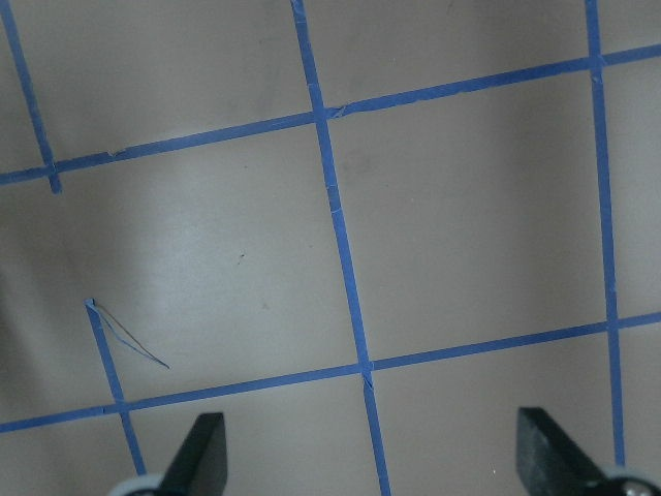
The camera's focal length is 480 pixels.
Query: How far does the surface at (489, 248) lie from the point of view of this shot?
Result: 0.442 metres.
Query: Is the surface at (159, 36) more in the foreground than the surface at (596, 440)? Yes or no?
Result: Yes.
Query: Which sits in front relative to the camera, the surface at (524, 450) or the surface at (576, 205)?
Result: The surface at (524, 450).
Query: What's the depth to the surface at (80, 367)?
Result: 0.468 metres.
